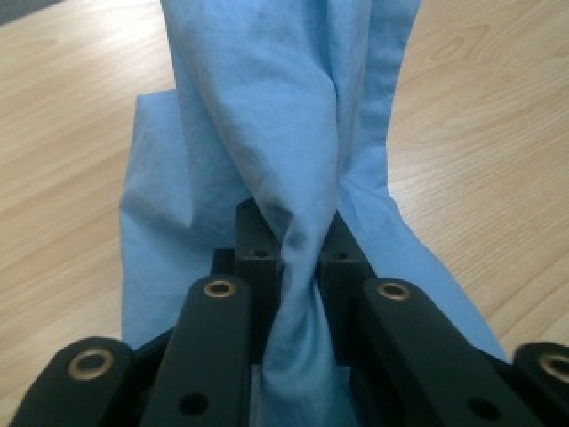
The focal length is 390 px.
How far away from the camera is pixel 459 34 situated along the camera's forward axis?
30.6 centimetres

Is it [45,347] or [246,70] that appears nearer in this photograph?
[246,70]

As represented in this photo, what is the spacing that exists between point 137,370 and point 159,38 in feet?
0.94

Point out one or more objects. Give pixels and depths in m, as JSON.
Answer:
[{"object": "fabric", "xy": [290, 134], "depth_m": 0.087}]

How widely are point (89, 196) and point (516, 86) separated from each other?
0.30m

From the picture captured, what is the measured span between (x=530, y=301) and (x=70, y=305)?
0.25 meters

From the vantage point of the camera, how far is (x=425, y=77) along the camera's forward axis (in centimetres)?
28.5

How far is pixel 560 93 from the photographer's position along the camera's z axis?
28.5cm

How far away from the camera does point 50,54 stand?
276mm

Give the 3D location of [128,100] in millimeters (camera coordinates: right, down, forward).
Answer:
(-109, -79, 261)

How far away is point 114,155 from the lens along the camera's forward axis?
0.24 metres

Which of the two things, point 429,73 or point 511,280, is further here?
point 429,73

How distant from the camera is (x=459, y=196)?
0.24 metres

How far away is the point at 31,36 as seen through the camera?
283 mm

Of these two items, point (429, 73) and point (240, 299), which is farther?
point (429, 73)

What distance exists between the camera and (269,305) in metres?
0.08

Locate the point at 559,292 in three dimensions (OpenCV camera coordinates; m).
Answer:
(0.147, 0.043, 0.221)

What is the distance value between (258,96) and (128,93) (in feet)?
0.70
